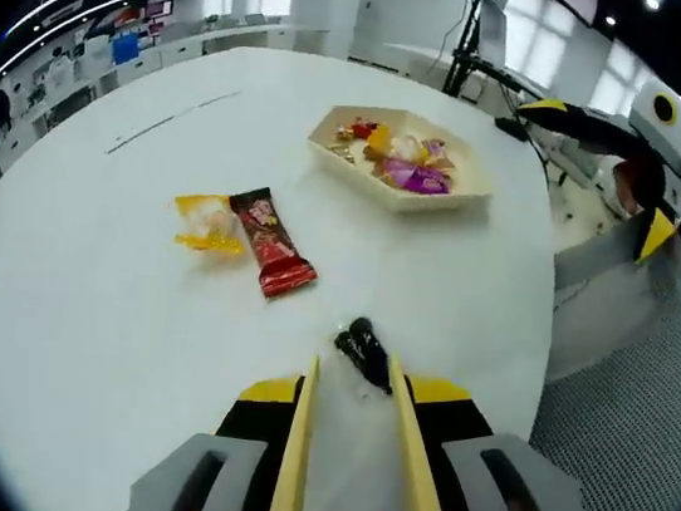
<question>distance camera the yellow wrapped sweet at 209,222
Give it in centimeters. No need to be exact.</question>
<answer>18 centimeters</answer>
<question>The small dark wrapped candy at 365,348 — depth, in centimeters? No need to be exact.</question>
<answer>14 centimeters</answer>
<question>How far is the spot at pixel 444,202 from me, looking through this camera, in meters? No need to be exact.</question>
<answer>0.22 meters</answer>
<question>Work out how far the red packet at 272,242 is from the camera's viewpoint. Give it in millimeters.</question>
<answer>180 millimeters</answer>
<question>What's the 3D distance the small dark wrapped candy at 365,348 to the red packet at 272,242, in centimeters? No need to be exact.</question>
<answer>9 centimeters</answer>
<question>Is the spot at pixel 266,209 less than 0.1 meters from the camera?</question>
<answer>no</answer>
